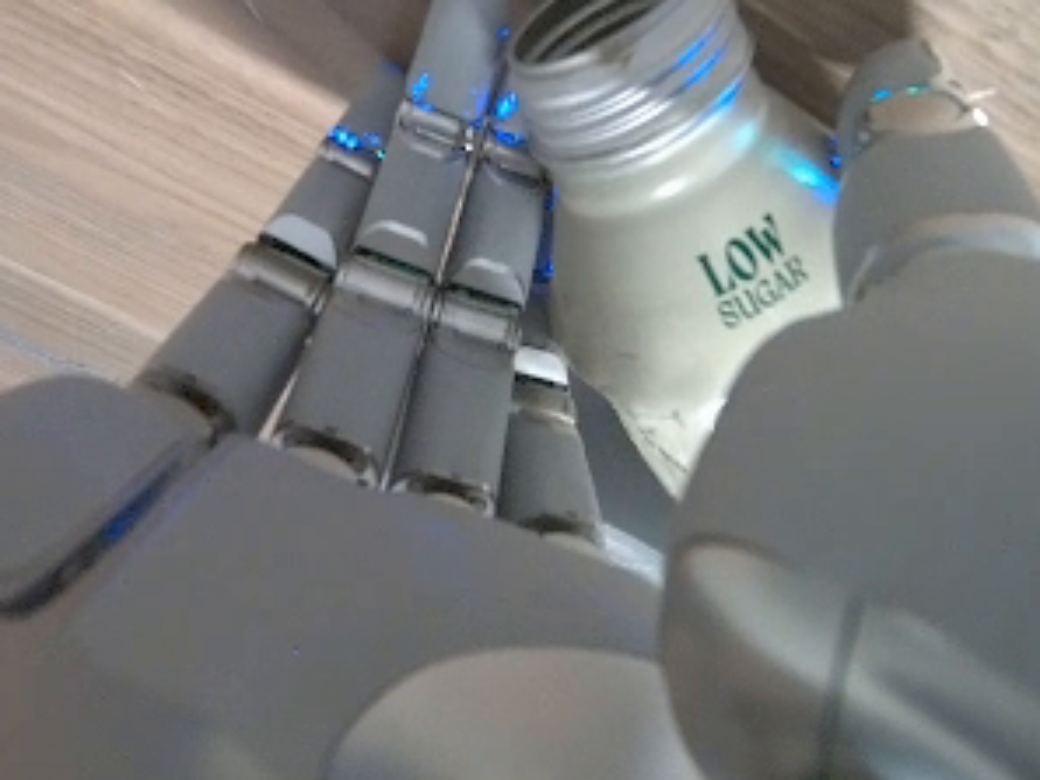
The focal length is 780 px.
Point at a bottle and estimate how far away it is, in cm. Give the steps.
Position in the image: (691, 162)
Edges: (550, 285), (812, 117)
Apparent size = √((812 − 550)² + (285 − 117)²) = 311 px
Real size ≈ 4.4 cm
Distance from the camera = focal length × real size / apparent size = 780 × 4.4 / 311 = 11.0 cm
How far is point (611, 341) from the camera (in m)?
0.120
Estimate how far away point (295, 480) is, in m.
0.070
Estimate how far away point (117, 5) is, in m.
0.157
